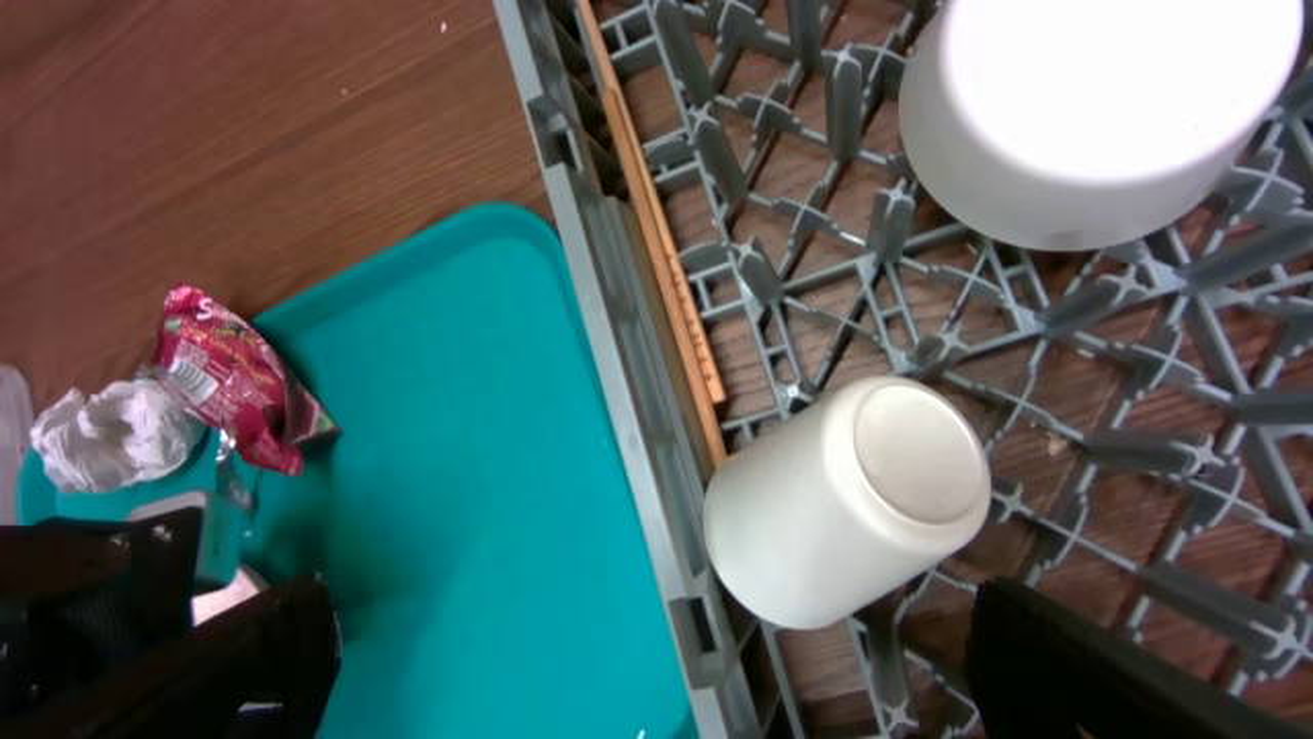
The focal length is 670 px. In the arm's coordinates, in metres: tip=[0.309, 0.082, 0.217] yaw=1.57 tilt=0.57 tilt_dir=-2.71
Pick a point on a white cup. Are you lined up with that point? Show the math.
White cup: pixel (850, 499)
Spot straight below the gripper: (752, 509)
Error right in the image ≈ 0.029 m
Error up in the image ≈ 0.005 m
Image right, in the arm's axes = (cos(yaw), sin(yaw)) = (cos(1.57), sin(1.57)) = (0.001, 1.000)
Image up, in the arm's axes = (-sin(yaw), cos(yaw)) = (-1.000, 0.001)
Move = error right × image right + error up × image up = 0.029 × (0.001, 1.000) + 0.005 × (-1.000, 0.001) = (-0.005, 0.029) m
New position = tip + move = (0.309, 0.082) + (-0.005, 0.029) = (0.304, 0.111) m
Length of the move = √((-0.005)² + 0.029²) = 0.029 m
Lined up (within 0.02 m)? 0.029 ≥ 0.02, so no
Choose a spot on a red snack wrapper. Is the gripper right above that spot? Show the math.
Red snack wrapper: pixel (220, 368)
Spot straight below the gripper: (752, 509)
Error right in the image ≈ -0.312 m
Error up in the image ≈ 0.059 m
Image right, in the arm's axes = (cos(yaw), sin(yaw)) = (cos(1.57), sin(1.57)) = (0.001, 1.000)
Image up, in the arm's axes = (-sin(yaw), cos(yaw)) = (-1.000, 0.001)
Move = error right × image right + error up × image up = -0.312 × (0.001, 1.000) + 0.059 × (-1.000, 0.001) = (-0.059, -0.312) m
New position = tip + move = (0.309, 0.082) + (-0.059, -0.312) = (0.250, -0.230) m
Length of the move = √((-0.059)² + (-0.312)²) = 0.318 m
Lined up (within 0.02 m)? 0.318 ≥ 0.02, so no
